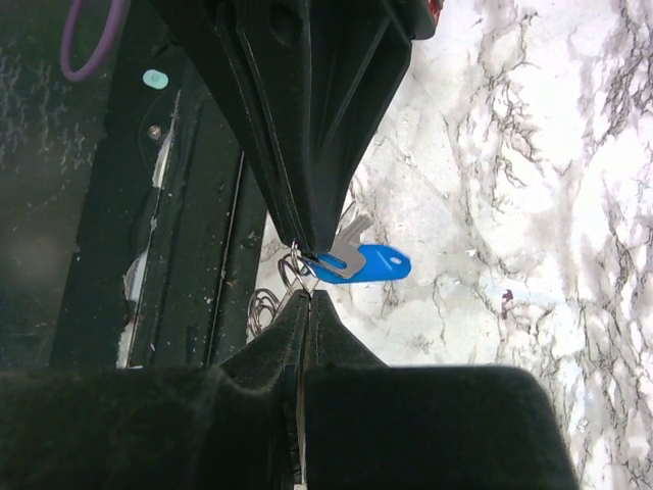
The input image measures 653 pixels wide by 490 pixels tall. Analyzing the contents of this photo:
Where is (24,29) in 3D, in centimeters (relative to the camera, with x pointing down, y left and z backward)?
(-19.9, 27.8, -36.1)

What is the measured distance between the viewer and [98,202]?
33.8 centimetres

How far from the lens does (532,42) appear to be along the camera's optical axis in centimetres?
36.8

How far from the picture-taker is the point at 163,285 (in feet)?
1.08

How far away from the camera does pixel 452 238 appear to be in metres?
0.34

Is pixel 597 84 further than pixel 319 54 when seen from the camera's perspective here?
Yes

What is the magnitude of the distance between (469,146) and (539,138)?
6.4 centimetres

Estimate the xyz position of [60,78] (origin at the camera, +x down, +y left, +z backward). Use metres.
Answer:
(-0.152, 0.242, -0.355)

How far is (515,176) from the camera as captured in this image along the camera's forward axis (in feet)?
1.14

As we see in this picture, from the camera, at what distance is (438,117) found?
35.5cm

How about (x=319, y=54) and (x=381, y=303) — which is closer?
(x=319, y=54)

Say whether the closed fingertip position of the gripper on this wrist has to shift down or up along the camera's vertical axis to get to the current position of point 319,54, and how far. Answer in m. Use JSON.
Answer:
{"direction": "up", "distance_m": 0.075}

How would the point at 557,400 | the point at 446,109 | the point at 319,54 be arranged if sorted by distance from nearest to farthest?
1. the point at 319,54
2. the point at 557,400
3. the point at 446,109

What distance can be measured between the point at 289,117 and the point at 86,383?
0.295 ft

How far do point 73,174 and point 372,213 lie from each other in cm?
26.0

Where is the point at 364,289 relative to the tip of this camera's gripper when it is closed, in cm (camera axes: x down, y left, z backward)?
(1.5, -3.5, -18.1)

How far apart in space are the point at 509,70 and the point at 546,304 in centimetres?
21.2

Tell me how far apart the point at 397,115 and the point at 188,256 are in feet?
0.72

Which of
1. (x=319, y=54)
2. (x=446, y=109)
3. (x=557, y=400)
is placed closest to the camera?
(x=319, y=54)

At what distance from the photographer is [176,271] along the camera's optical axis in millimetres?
333

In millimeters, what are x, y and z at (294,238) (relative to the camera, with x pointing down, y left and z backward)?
(-3, 12, -142)

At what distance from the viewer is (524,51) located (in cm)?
36.6

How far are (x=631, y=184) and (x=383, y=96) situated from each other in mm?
321

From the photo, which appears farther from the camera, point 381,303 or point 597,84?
point 597,84

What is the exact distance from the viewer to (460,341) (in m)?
0.32

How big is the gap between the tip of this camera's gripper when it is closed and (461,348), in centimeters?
21.7

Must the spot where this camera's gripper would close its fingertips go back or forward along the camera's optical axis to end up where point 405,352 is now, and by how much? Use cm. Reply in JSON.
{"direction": "forward", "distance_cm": 17.3}
